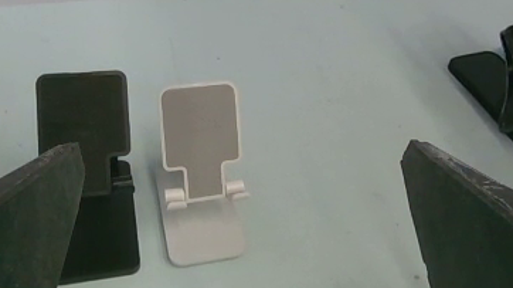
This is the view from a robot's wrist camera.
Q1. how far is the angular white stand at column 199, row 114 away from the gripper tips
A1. 29.7 cm

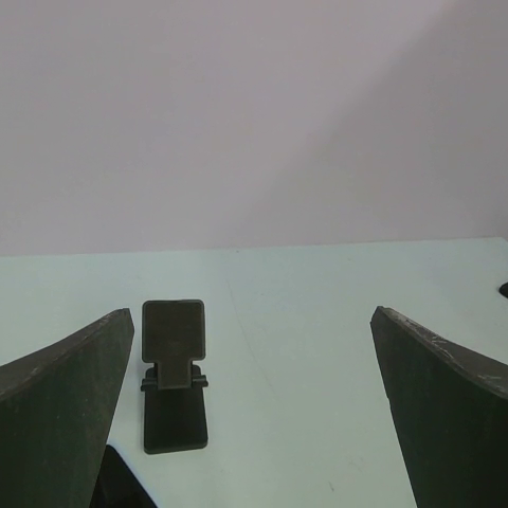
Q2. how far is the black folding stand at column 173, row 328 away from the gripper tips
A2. 31.9 cm

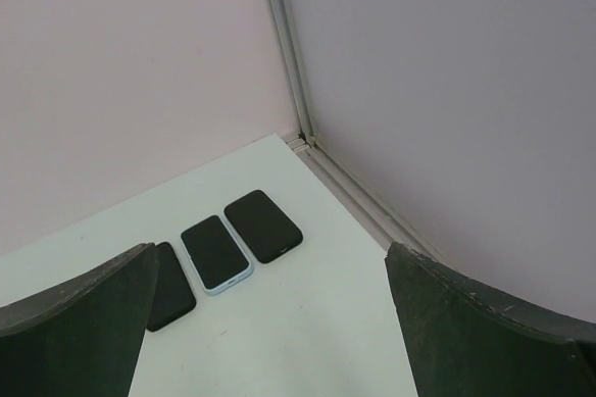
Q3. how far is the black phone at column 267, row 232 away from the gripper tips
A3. 45.0 cm

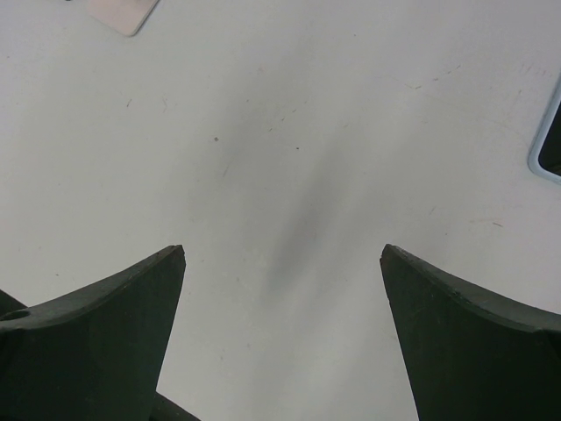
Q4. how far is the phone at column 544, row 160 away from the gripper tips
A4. 31.0 cm

